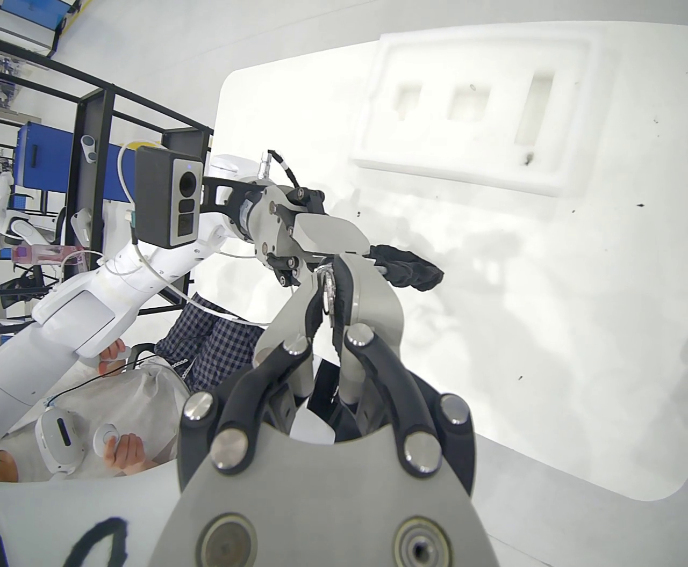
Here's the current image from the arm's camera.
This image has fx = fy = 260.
### What is the true length of the white foam tray near (486, 105), not its size in pixels? Roughly is fine.
It comes to about 31 cm.

### Range to the white foam tray near (486, 105)? Roughly is fine.
About 34 cm from the camera.

### Quick check: width of the white foam tray near (486, 105)? Roughly is fine.
21 cm, roughly.

